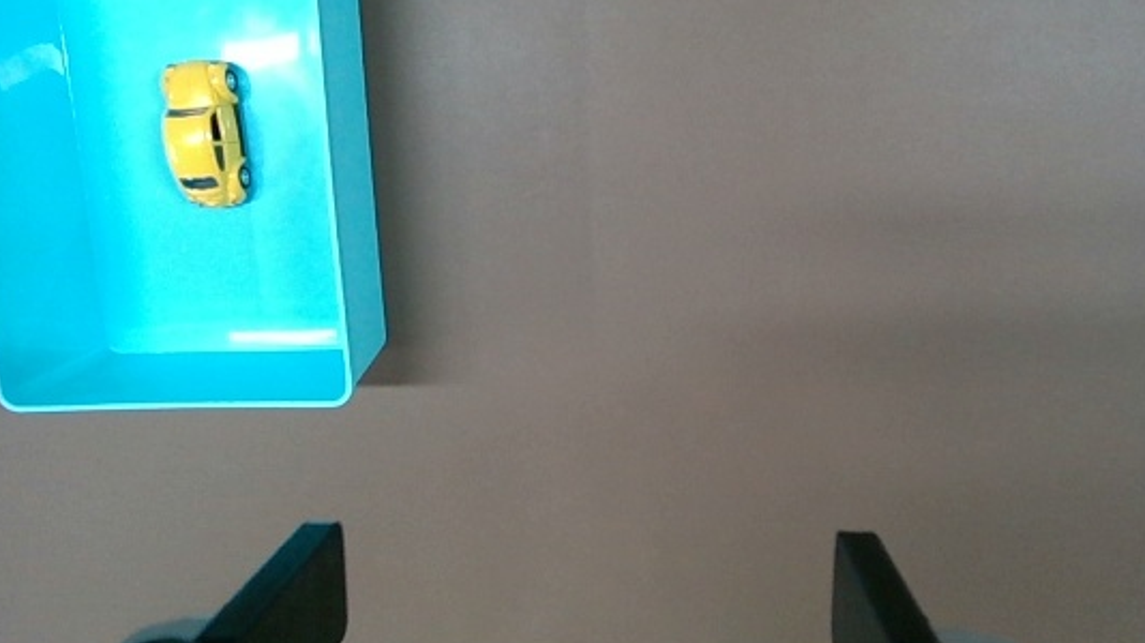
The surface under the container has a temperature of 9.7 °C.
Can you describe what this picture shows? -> A yellow toy car sits in a bright blue plastic bin on a plain brownish-grey surface, with two dark gripper fingers at the bottom edge.
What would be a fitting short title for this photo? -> Toy car in a blue bin
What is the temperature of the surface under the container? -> The surface's temperature is 9.7 °C.
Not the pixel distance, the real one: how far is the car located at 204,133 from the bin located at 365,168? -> Roughly 11 cm
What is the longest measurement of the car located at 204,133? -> Roughly 10 cm
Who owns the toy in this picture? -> I can't tell from the photo who owns it.
